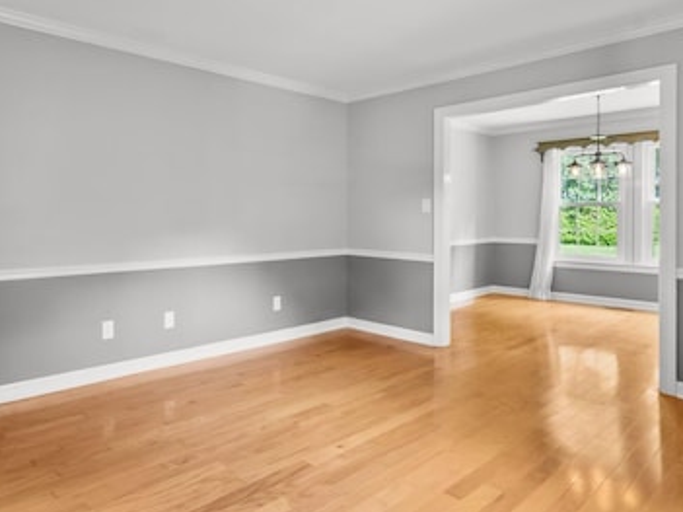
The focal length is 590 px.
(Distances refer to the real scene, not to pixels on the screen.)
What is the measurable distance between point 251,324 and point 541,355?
245 cm

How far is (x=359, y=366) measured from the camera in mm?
4643

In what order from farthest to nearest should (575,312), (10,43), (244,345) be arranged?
(575,312) > (244,345) > (10,43)

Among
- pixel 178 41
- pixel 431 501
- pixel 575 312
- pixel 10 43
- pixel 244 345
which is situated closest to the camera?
pixel 431 501

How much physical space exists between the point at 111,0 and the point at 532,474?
3439 millimetres

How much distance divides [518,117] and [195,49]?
4739mm

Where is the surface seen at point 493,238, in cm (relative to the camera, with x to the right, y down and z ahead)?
(212, -27, 885)

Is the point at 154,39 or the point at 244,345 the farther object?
the point at 244,345

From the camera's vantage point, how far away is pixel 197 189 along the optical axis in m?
4.53

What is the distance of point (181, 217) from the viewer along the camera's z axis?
175 inches

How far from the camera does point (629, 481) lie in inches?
119

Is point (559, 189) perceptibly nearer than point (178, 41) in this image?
No

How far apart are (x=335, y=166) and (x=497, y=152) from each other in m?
3.74

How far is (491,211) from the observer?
8809mm

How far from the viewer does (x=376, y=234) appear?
5.74 m

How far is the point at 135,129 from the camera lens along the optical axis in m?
4.08

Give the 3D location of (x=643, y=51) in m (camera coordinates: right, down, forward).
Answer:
(1.99, -1.38, 4.19)

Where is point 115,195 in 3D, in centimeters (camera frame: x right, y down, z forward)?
(-161, -43, 399)

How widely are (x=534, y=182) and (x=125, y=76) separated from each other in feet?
19.8

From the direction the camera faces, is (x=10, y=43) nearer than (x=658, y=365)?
Yes

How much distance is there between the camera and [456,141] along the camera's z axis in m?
8.04

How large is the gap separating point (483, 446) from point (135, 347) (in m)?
2.44

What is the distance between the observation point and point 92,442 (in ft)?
10.0
